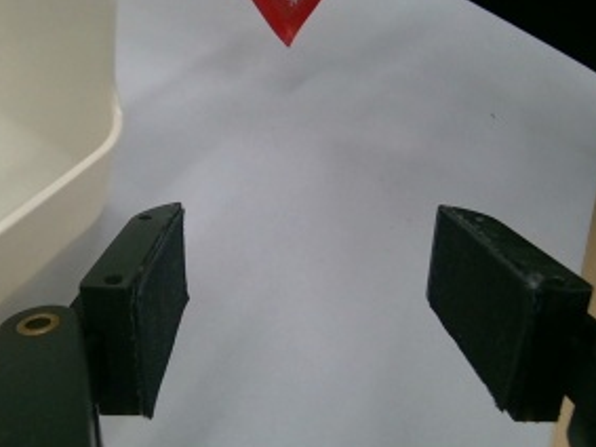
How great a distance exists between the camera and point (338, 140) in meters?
0.261

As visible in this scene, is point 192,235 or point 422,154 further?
point 422,154

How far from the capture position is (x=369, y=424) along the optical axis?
0.176 m

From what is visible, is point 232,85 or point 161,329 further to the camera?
point 232,85

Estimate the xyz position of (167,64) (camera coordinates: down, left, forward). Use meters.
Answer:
(-0.089, 0.074, 0.253)

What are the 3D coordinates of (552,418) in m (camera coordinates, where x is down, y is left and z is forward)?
(0.033, -0.043, 0.080)

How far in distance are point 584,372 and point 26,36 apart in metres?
0.188

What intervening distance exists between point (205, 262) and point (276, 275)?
0.032 metres

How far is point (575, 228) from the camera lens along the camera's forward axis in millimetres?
284

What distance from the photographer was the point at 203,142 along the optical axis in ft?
0.751

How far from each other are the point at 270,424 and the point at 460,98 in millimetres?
258

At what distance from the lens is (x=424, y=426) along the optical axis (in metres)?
0.183

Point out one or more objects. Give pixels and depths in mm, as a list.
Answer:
- bag (287, 7): 248 mm

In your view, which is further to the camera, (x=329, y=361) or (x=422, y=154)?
(x=422, y=154)

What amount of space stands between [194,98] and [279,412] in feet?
0.541

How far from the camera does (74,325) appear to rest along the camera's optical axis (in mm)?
67

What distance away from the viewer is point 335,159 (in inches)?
9.93

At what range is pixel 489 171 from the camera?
0.946 feet
